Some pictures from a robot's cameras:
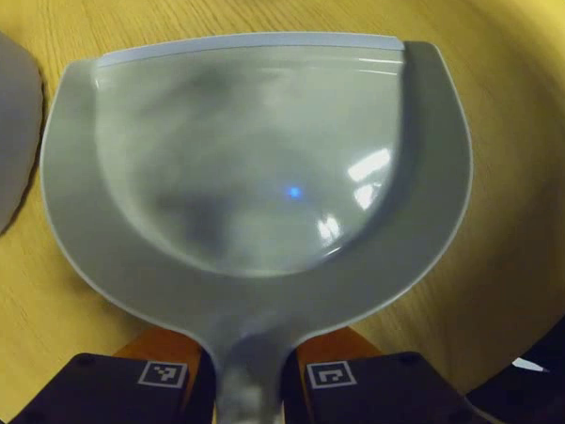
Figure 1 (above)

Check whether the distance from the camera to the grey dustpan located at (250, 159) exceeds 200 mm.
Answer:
No
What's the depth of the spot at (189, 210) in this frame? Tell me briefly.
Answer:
About 147 mm.
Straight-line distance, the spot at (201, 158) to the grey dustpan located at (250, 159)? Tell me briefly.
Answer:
Around 25 mm.
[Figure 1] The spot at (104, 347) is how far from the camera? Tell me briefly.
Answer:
The depth is 152 mm.
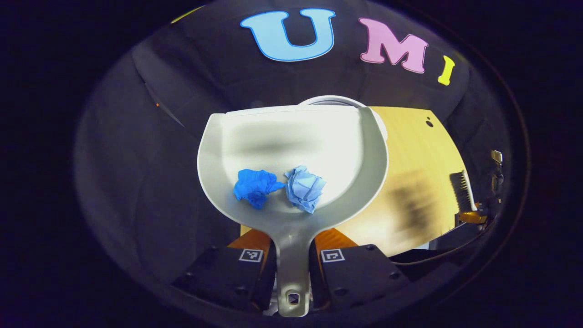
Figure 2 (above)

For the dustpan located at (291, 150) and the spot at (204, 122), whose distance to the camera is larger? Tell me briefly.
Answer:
The spot at (204, 122) is farther.
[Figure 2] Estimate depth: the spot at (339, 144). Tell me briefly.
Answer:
154 mm.
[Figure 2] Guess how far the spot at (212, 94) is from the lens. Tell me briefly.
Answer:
Maybe 386 mm.
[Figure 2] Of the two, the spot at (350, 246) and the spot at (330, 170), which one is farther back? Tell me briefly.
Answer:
The spot at (330, 170) lies farther out.
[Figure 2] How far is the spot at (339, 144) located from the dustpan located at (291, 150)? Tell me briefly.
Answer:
That's roughly 54 mm.
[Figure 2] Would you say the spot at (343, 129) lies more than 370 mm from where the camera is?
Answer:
No
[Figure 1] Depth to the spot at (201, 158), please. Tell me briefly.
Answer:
I'd say 147 mm.
